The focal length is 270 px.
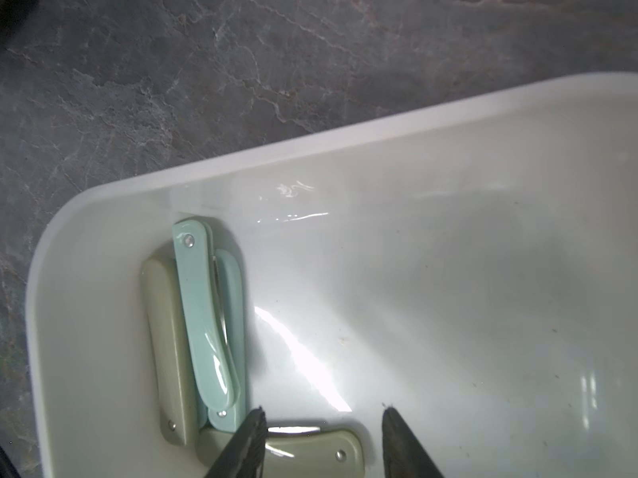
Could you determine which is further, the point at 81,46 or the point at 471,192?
the point at 81,46

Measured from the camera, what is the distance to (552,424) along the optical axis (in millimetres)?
121

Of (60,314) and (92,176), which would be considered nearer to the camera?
(60,314)

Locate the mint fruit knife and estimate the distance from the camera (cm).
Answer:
[205, 314], 14.3 cm

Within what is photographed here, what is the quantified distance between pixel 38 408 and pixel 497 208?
0.218 metres

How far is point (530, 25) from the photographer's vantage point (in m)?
0.121

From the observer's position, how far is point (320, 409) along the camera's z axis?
0.488 feet

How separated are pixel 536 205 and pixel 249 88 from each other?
0.160 metres

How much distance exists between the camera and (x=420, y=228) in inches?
5.27

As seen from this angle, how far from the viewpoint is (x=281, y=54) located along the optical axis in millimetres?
152

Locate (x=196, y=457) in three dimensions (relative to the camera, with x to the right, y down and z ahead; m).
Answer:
(-0.070, 0.116, 0.154)

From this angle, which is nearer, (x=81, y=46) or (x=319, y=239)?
(x=319, y=239)

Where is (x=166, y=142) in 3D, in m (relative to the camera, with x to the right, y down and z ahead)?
(-0.097, -0.058, 0.173)

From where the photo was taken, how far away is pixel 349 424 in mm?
145

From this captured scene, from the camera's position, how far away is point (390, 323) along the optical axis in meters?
0.138

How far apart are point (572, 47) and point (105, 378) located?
0.265 metres

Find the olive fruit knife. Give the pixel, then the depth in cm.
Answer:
(166,351), 14.9 cm

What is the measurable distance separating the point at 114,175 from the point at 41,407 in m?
0.129

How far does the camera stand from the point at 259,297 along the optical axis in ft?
0.514
